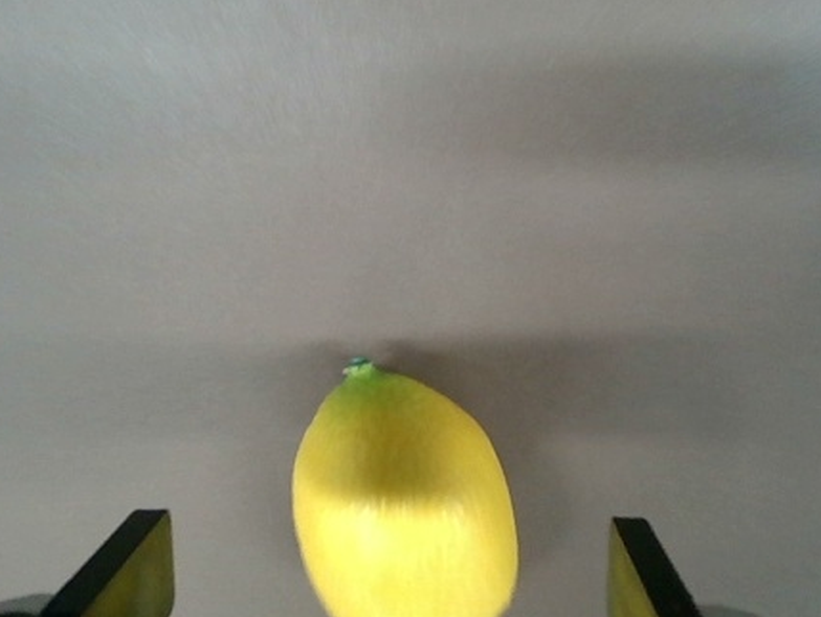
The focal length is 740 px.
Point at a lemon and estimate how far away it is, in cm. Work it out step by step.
Location: (400, 493)
Edges: (296, 534), (506, 481)
Size in the image = sqrt((506 - 296)**2 + (534 - 481)**2) = 217 px
Real size ~ 5.7 cm
Depth = focal length * real size / size in the image = 740 * 5.7 / 217 = 19.4 cm
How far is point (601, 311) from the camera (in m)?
0.216
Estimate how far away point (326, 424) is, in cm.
20.0
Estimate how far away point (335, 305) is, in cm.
21.9
